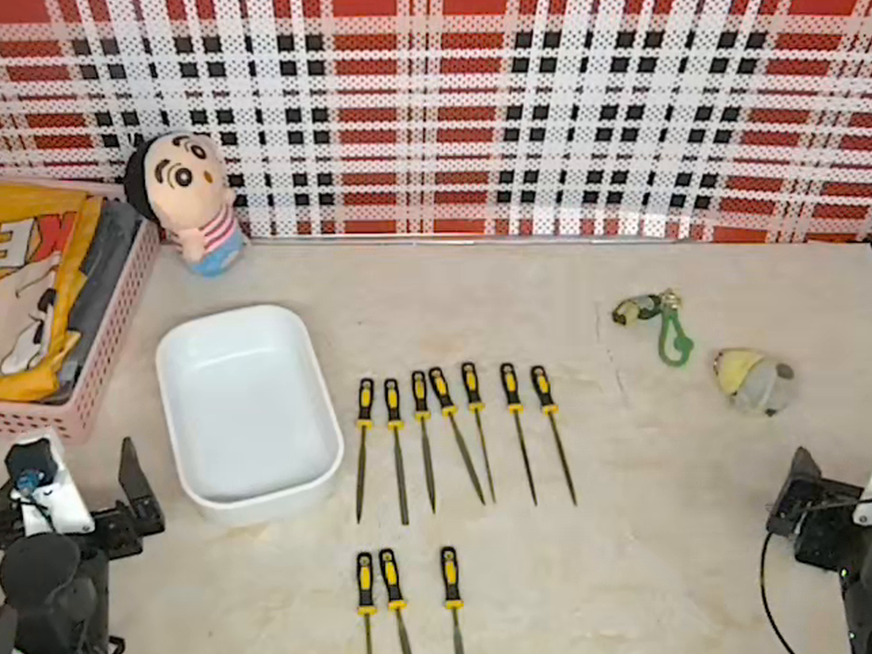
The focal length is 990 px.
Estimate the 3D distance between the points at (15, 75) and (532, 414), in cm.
68.0
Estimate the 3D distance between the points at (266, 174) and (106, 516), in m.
0.554
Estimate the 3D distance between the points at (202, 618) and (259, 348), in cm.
30.7
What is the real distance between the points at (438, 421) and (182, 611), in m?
0.331
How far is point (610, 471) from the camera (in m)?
1.042
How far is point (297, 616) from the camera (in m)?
0.935
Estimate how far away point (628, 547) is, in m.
0.975
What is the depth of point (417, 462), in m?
1.045
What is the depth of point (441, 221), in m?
1.294
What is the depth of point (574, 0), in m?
1.034
